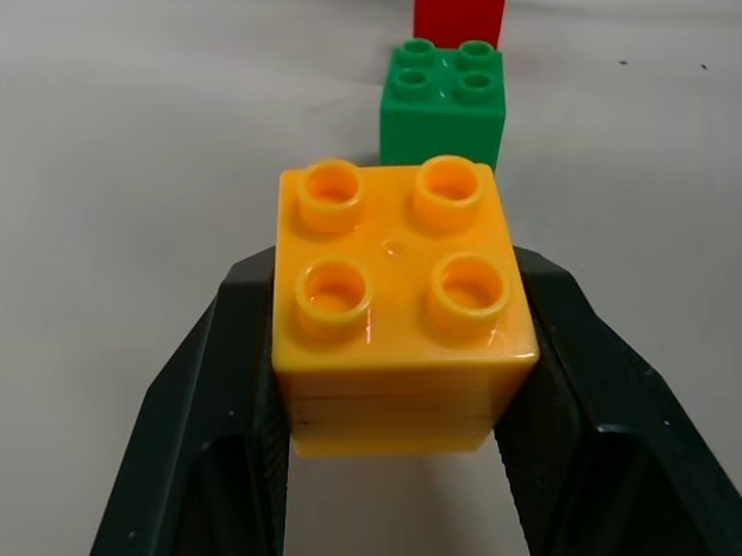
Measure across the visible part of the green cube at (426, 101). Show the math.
Actual span ≈ 3.3 cm
Edge pixels: (382, 100), (505, 105)
Apparent span = √((505 - 382)² + (105 - 100)²) = 123 px
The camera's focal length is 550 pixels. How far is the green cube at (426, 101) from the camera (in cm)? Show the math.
Depth = focal length · actual span / apparent span = 550 · 3.3 / 123 = 14.8 cm
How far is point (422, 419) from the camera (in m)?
0.077
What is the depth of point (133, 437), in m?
0.060
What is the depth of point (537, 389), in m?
0.067
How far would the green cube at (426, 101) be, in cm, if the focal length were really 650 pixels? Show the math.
Depth = focal length · actual span / apparent span = 650 · 3.3 / 123 = 17.4 cm
